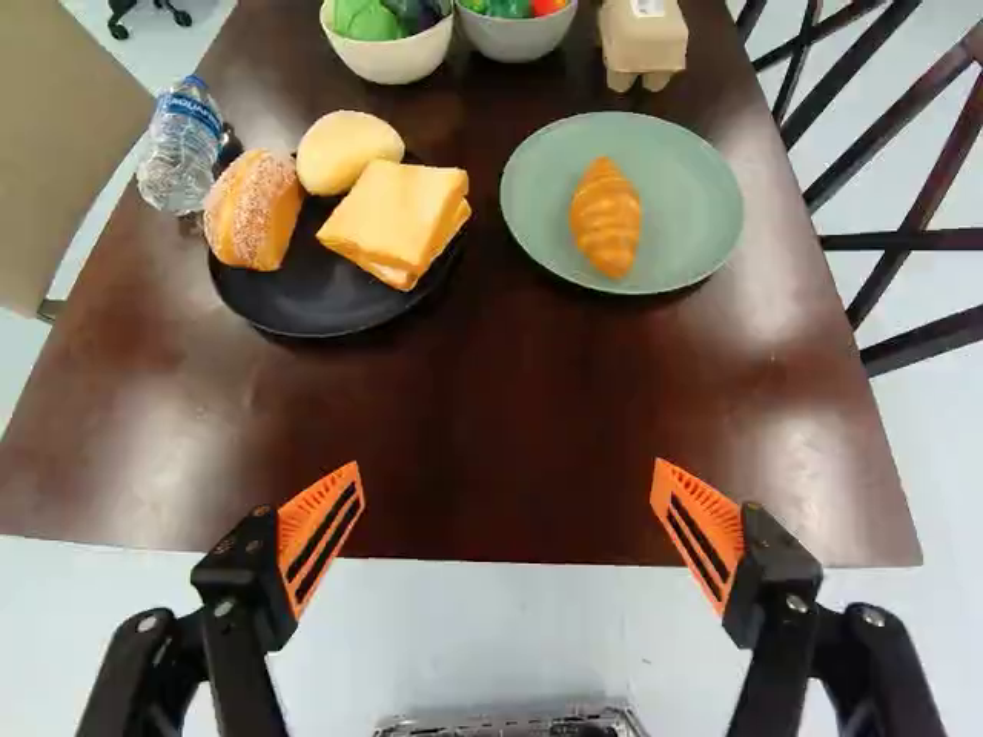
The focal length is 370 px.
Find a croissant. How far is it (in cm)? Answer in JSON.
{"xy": [607, 218], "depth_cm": 34.3}
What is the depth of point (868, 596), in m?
0.882
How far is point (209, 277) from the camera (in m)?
0.370
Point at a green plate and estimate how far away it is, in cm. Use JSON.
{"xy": [701, 198], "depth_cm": 39.3}
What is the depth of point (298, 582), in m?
0.126
